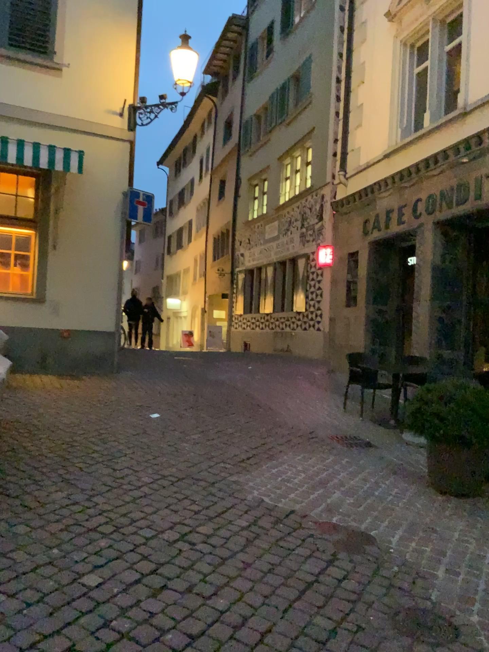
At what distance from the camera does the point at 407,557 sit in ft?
10.2

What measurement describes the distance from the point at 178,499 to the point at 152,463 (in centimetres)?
74

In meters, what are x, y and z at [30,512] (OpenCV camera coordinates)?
(-1.25, 1.13, 3.16)

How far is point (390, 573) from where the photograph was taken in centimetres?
292

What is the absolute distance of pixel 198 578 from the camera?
2658mm

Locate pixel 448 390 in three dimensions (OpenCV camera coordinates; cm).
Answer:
(167, 58, 440)

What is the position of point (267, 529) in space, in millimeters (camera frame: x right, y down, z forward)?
(146, 1286, 3297)

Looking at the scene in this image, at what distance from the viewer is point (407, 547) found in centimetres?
324

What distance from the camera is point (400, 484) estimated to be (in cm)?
442

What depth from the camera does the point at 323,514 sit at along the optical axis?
11.9ft

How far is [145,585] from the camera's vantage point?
8.33 ft

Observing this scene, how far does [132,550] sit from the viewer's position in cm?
285

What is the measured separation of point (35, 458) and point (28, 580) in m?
1.76

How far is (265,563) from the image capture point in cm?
288
